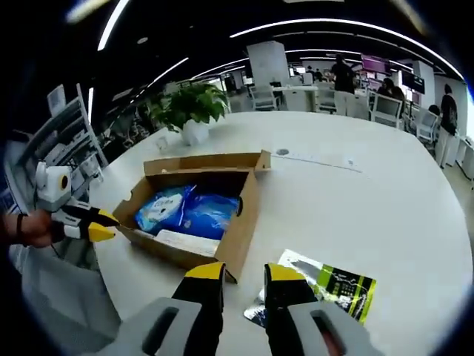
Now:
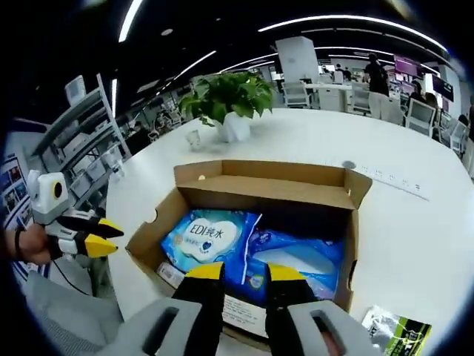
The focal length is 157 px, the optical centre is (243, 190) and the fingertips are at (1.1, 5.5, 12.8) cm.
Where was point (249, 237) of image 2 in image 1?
[186, 198]
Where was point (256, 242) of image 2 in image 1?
[192, 201]
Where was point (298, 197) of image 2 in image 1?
[218, 169]
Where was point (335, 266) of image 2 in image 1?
[234, 208]
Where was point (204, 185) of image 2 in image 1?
[163, 173]
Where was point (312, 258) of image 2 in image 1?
[223, 206]
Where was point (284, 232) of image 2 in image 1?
[210, 194]
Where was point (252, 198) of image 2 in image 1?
[191, 174]
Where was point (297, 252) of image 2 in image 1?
[214, 204]
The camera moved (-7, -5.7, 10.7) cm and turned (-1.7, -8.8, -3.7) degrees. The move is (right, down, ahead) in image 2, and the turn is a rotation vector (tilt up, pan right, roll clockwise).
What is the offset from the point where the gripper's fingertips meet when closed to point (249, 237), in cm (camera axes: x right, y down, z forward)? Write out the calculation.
In image 1: (186, 198)
Lens distortion: small
Without the rotation = (186, 198) rotated by (1.7, 8.8, 3.7) degrees = (212, 190)
Disparity in y = 190 - 237 = -47 px
Pixels from centre = 190 - 190 = 0 px
Depth = (focal length × move down - pixels from centre × move ahead) / disparity = (157 × (-5.7) - 0 × 10.7) / (-47) = (-894.9 - 0) / (-47) = -894.9 / (-47) = 19.0 cm
Right of the camera = (x - centre x) × depth / focal length = (249 - 243) × 19.0 / 157 = 0.7 cm
Down from the camera = (y - centre y) × depth / focal length = (237 - 190) × 19.0 / 157 = 5.7 cm
Offset = (right, down, depth) - fingertips = (0.7, 5.7, 19.0) - (1.1, 5.5, 12.8) = (-0.4, 0.2, 6.2) cm
Between the fingers? no
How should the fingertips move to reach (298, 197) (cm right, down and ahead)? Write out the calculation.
In image 1: (218, 169)
Lens distortion: too large to triangulate
Depth by eye ≈ 19.0 cm
Right of the camera ≈ 6.9 cm
Down from the camera ≈ 0.9 cm
Offset = (right, down, depth) - fingertips = (6.9, 0.9, 19.0) - (1.1, 5.5, 12.8) = (5.8, -4.6, 6.2) cm
Between the fingers? no
